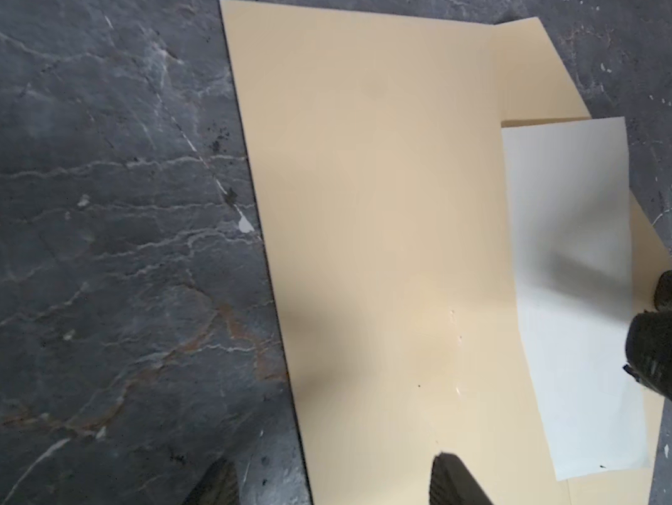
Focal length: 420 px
<question>If the letter seen at (575, 293) and the envelope seen at (372, 216) traded places in a tray, with the envelope seen at (372, 216) moving to where the letter seen at (575, 293) is, which way in the image would the envelope seen at (372, 216) move, left or right?</question>
<answer>right</answer>
<question>Which side of the photo, top or bottom, should a crop start from so that the letter seen at (575, 293) disappears before the envelope seen at (372, 216)?</question>
<answer>bottom</answer>
<question>Which way does the letter seen at (575, 293) travel if it's shoved inward, toward the photo's middle, left or right?</question>
<answer>left</answer>
<question>In a Cartesian frame with y pointing up over the image, would subtracting the y of the envelope seen at (372, 216) from the y of the letter seen at (575, 293) give a positive or negative number?</question>
<answer>negative</answer>
